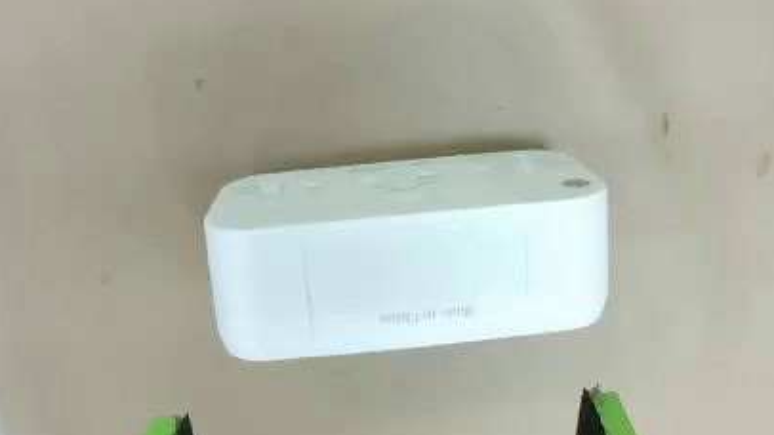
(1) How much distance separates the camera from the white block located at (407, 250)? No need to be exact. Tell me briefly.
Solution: The depth of the white block located at (407, 250) is 0.21 m.
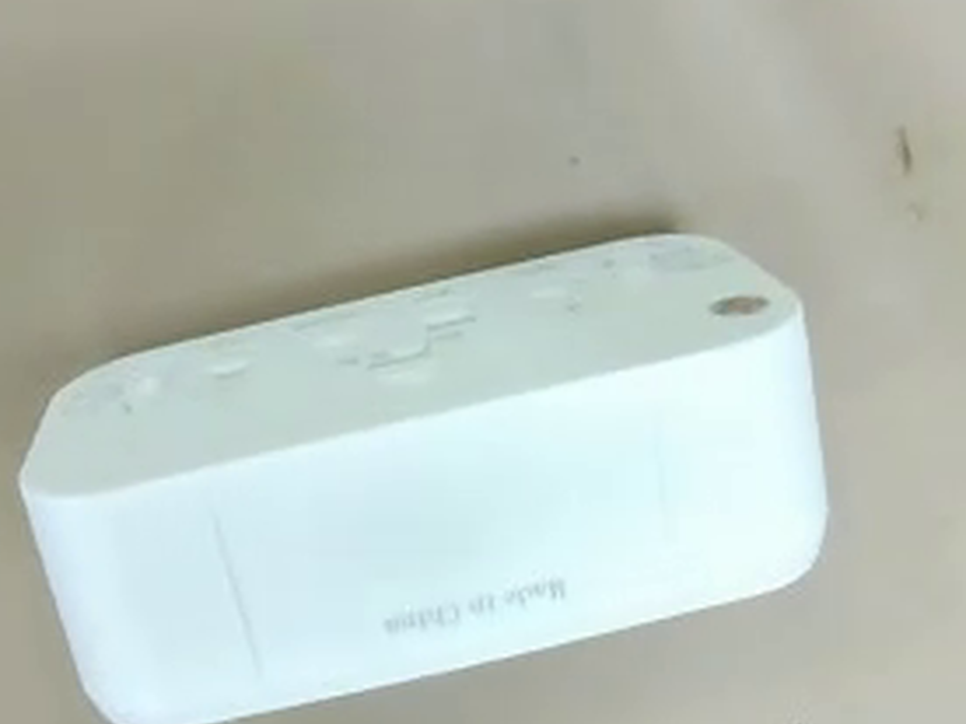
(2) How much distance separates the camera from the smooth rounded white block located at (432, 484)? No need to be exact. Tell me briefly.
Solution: The depth of the smooth rounded white block located at (432, 484) is 0.20 m.
